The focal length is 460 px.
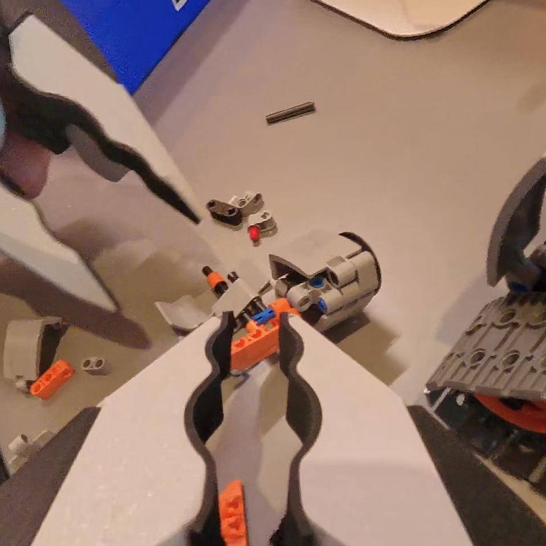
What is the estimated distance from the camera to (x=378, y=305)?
21.1cm

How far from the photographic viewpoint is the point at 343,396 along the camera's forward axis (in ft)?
0.310

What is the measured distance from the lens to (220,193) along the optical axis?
293mm

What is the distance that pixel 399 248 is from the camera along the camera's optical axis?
0.742 ft

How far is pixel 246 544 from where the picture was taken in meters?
0.159

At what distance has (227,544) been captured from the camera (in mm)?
159

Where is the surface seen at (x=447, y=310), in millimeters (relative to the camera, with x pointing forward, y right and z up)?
(199, 74, -19)

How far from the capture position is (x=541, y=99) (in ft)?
0.839

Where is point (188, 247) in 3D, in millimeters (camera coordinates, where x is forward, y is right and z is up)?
(273, -50, 11)

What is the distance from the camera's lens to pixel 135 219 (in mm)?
305

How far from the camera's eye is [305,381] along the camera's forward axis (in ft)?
0.325
